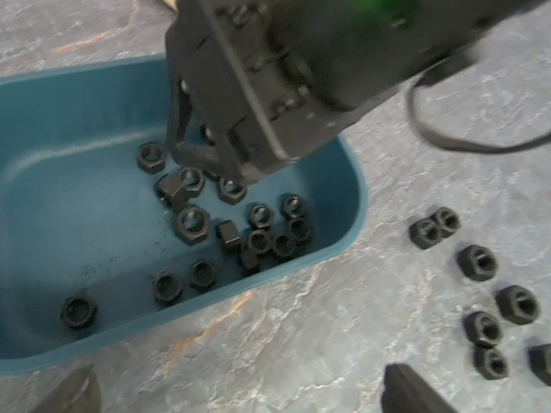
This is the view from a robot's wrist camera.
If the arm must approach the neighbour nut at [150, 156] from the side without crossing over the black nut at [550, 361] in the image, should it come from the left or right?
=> Left.
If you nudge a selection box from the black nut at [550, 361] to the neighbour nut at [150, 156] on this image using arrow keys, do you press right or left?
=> Left.
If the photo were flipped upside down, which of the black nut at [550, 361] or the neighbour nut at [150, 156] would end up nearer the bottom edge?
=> The neighbour nut.
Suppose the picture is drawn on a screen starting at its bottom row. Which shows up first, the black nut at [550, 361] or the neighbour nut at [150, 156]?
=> The black nut.
